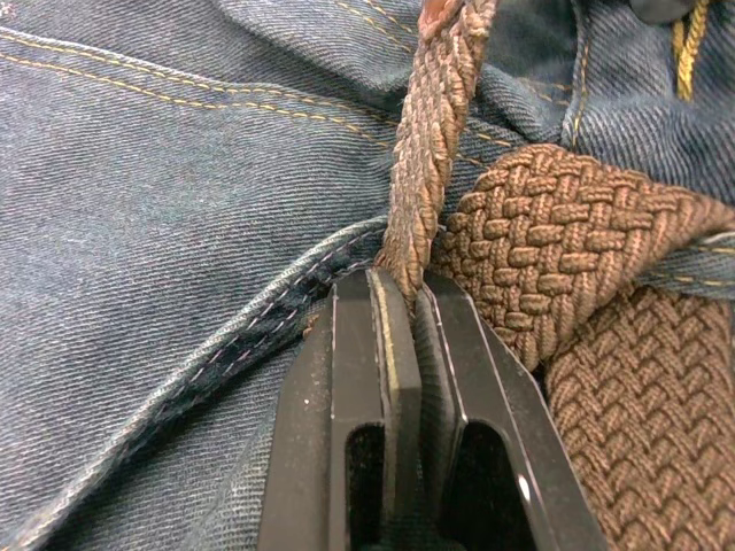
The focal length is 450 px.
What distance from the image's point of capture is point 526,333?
0.262ft

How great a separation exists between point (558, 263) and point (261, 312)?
5.5 cm

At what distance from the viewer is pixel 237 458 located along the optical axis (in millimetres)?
86

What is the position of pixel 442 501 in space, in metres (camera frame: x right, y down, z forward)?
(0.011, 0.031, 0.061)

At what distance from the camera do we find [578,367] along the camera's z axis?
0.080 meters

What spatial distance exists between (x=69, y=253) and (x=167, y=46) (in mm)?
59

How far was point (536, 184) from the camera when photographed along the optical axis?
0.083 metres

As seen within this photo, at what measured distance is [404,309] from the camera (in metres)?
0.071

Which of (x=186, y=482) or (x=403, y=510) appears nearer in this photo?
(x=403, y=510)

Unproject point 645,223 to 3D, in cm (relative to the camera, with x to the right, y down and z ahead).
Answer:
(4.5, -0.8, 7.2)

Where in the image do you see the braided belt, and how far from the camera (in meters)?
[550,242], 0.079 meters

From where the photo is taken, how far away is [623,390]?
3.05 inches

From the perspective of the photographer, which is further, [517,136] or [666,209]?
[517,136]

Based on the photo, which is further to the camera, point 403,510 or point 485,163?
point 485,163

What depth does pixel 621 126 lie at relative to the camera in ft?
0.309

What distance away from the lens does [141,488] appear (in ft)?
0.281

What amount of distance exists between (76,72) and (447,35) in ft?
0.324

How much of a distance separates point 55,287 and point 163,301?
25 mm
